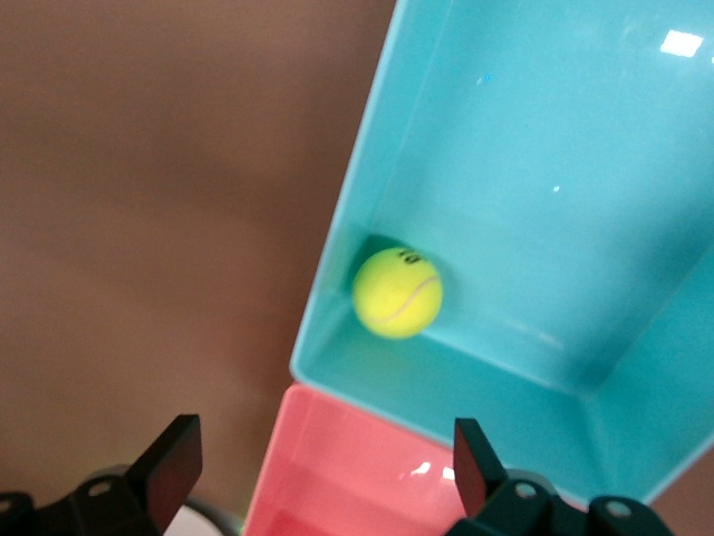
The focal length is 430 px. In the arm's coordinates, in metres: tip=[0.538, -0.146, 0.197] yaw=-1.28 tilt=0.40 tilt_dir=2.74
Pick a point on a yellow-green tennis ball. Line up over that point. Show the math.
Yellow-green tennis ball: at (397, 290)
Where the gripper would land: (397, 271)
Offset right in the image ~ 0.000 m
Offset up in the image ~ -0.013 m
Image right, in the arm's axes = (cos(yaw), sin(yaw)) = (cos(-1.28), sin(-1.28)) = (0.287, -0.958)
Image up, in the arm's axes = (-sin(yaw), cos(yaw)) = (0.958, 0.287)
Move = offset right * image right + offset up * image up = 0.000 * (0.287, -0.958) + (-0.013) * (0.958, 0.287) = (-0.012, -0.004) m
Goal = tip + move = (0.538, -0.146) + (-0.012, -0.004) = (0.526, -0.150) m
Length of the move = sqrt((-0.012)**2 + (-0.004)**2) = 0.013 m
Lined up already (within 0.02 m)? 0.013 < 0.02, so yes
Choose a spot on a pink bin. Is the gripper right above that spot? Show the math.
Pink bin: at (346, 474)
Where the gripper would land: (397, 271)
Offset right in the image ~ -0.060 m
Offset up in the image ~ -0.275 m
Image right, in the arm's axes = (cos(yaw), sin(yaw)) = (cos(-1.28), sin(-1.28)) = (0.287, -0.958)
Image up, in the arm's axes = (-sin(yaw), cos(yaw)) = (0.958, 0.287)
Move = offset right * image right + offset up * image up = -0.060 * (0.287, -0.958) + (-0.275) * (0.958, 0.287) = (-0.281, -0.021) m
Goal = tip + move = (0.538, -0.146) + (-0.281, -0.021) = (0.257, -0.167) m
Length of the move = sqrt((-0.281)**2 + (-0.021)**2) = 0.282 m
Lined up (within 0.02 m)? 0.282 >= 0.02, so no
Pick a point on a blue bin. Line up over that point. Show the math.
Blue bin: at (533, 150)
Where the gripper would land: (397, 271)
Offset right in the image ~ 0.082 m
Offset up in the image ~ 0.076 m
Image right, in the arm's axes = (cos(yaw), sin(yaw)) = (cos(-1.28), sin(-1.28)) = (0.287, -0.958)
Image up, in the arm's axes = (-sin(yaw), cos(yaw)) = (0.958, 0.287)
Move = offset right * image right + offset up * image up = 0.082 * (0.287, -0.958) + 0.076 * (0.958, 0.287) = (0.096, -0.057) m
Goal = tip + move = (0.538, -0.146) + (0.096, -0.057) = (0.634, -0.203) m
Length of the move = sqrt(0.096**2 + (-0.057)**2) = 0.112 m
Lined up already (within 0.02 m)? 0.112 >= 0.02, so no
